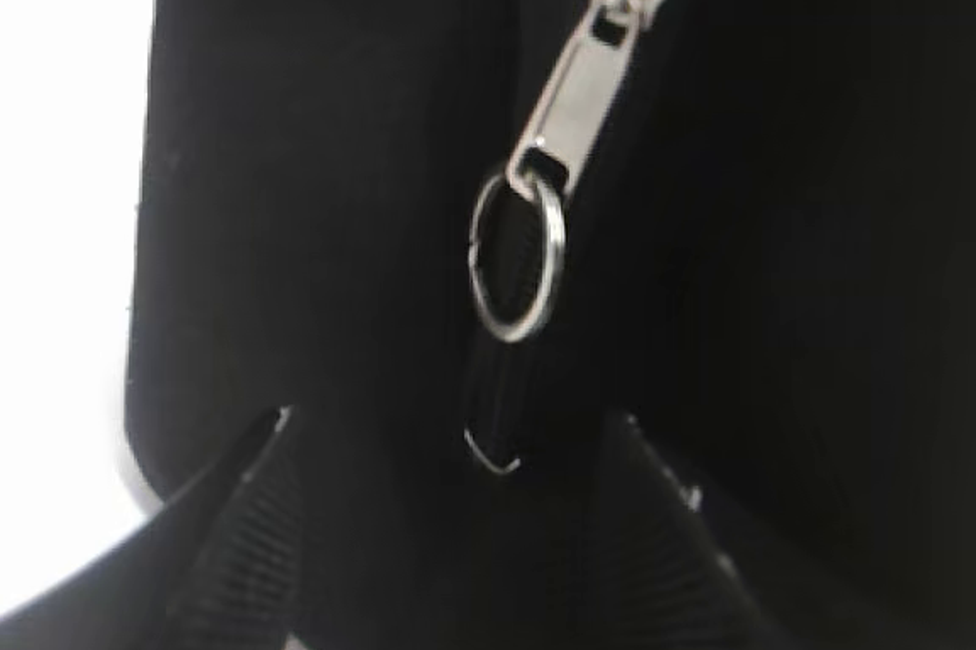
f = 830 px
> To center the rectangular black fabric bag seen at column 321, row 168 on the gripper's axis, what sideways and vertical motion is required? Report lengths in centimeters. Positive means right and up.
-2.2, 3.6
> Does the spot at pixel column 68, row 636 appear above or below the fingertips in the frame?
below
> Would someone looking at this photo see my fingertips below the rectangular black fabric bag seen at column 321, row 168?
yes
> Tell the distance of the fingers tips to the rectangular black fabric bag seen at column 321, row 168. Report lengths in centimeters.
5.3
